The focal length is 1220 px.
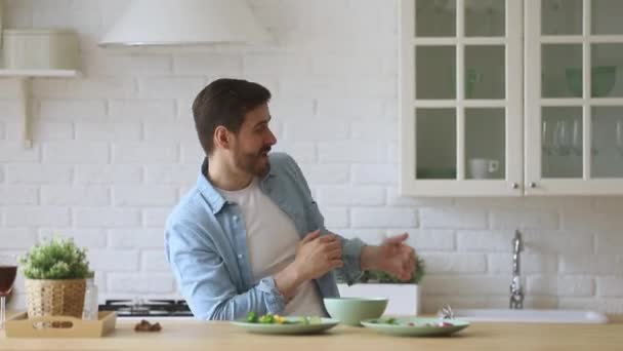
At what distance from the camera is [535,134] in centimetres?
460

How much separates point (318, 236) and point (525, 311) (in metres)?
1.49

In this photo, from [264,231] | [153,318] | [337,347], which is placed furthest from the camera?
[153,318]

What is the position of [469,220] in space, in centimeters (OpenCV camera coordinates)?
(64, 18, 493)

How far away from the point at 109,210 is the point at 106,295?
0.34 meters

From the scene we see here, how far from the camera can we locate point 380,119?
4918mm

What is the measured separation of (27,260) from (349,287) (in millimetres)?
1807

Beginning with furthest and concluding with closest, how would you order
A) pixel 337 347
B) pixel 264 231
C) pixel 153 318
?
pixel 153 318
pixel 264 231
pixel 337 347

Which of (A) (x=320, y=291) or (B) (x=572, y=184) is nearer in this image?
(A) (x=320, y=291)

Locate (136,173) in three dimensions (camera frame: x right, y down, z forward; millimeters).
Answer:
(-710, -6, 4973)

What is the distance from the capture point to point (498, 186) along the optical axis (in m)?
4.59

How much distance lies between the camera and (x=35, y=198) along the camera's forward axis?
5.00m

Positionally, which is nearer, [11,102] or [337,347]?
[337,347]

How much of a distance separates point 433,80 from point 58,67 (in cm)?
147

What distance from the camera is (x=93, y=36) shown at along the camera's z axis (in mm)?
4988

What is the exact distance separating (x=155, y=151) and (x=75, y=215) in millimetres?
419

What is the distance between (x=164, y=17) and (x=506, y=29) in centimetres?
128

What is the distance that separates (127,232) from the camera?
4977 mm

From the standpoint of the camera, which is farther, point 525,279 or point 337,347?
point 525,279

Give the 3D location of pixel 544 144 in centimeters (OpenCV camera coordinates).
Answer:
(88, -12, 462)

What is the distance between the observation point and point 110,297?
4961mm

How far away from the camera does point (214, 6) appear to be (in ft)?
14.6

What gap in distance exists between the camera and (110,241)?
16.3ft
